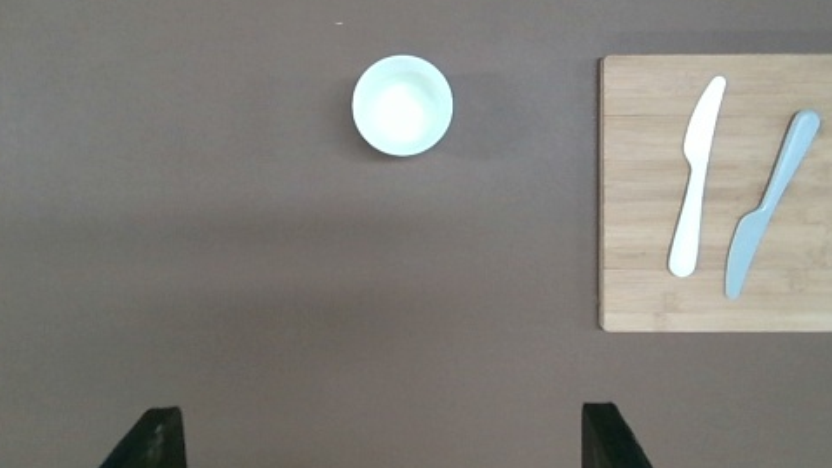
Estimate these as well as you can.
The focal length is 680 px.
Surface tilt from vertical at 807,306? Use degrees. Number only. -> 89
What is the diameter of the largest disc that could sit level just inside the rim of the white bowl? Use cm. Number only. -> 7
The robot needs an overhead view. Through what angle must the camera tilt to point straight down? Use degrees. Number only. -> 6
